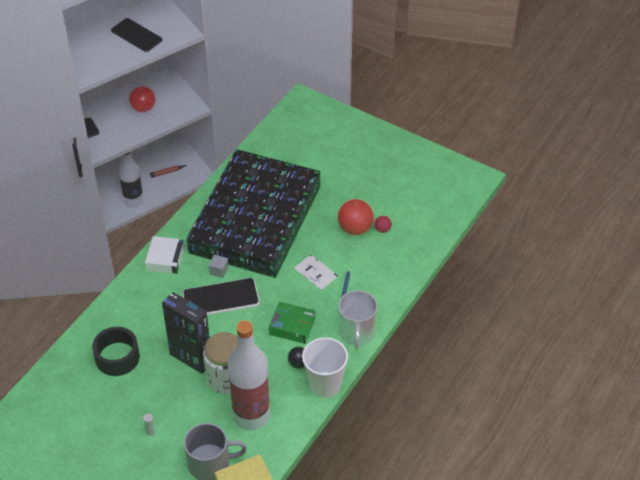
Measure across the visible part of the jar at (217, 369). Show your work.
True size ≈ 12.6 cm
Endpoints: (214, 390), (223, 332)
Size in the image = √((223 − 214)² + (390 − 332)²) = 59 px
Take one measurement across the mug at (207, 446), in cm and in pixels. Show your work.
True size ≈ 10.1 cm
Endpoints: (191, 428), (225, 467)
Size in the image = √((225 − 191)² + (467 − 428)²) = 52 px
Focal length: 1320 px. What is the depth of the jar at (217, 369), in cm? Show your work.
Depth = focal length × true size ÷ size in the image = 1320 × 12.6 ÷ 59 = 281.9 cm
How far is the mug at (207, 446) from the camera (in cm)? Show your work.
Depth = focal length × true size ÷ size in the image = 1320 × 10.1 ÷ 52 = 256.4 cm
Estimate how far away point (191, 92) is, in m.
3.861
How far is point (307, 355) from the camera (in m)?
2.662
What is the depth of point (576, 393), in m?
3.538
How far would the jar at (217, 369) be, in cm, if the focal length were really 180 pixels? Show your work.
Depth = focal length × true size ÷ size in the image = 180 × 12.6 ÷ 59 = 38.4 cm
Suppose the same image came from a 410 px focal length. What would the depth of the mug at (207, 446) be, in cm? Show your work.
Depth = focal length × true size ÷ size in the image = 410 × 10.1 ÷ 52 = 79.6 cm
